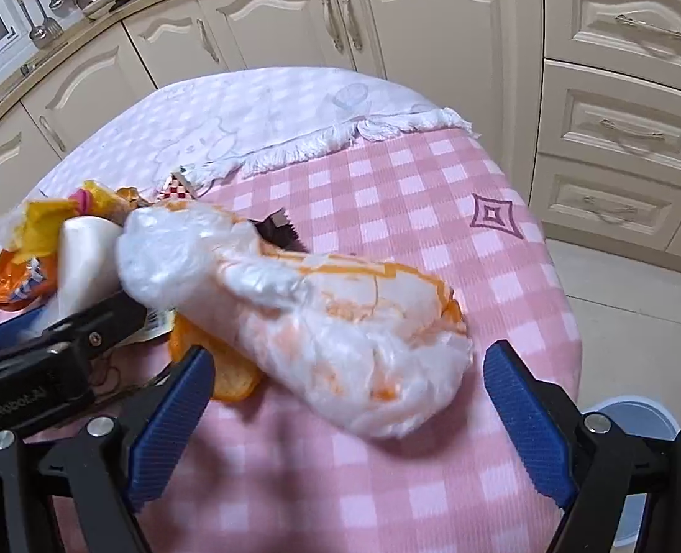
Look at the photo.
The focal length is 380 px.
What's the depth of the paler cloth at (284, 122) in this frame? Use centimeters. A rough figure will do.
around 26cm
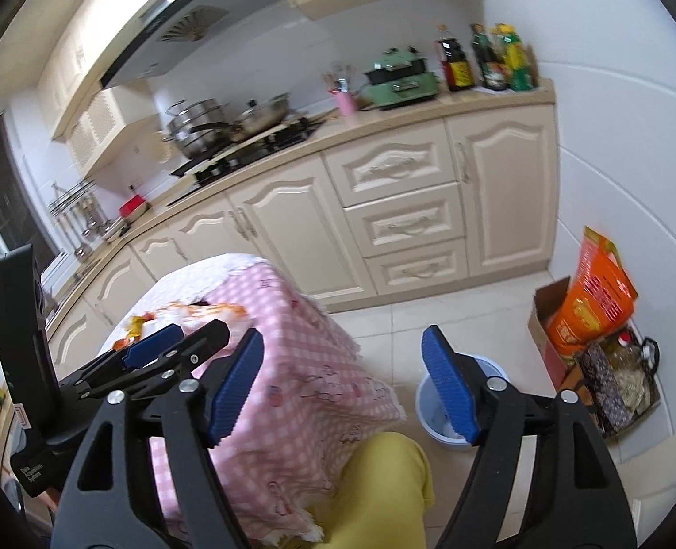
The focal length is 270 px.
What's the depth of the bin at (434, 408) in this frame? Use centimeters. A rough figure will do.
around 71cm
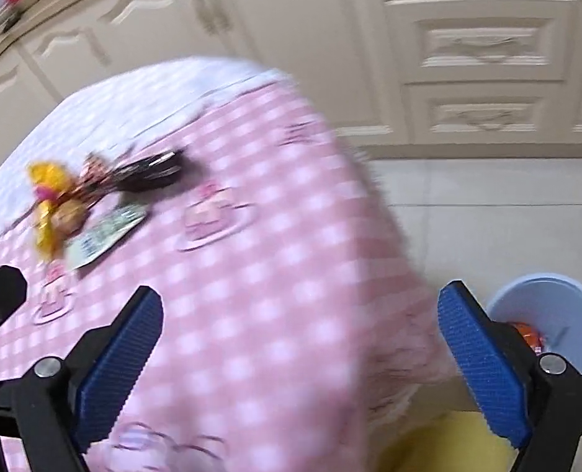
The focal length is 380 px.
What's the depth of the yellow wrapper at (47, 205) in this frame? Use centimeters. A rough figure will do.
around 28cm
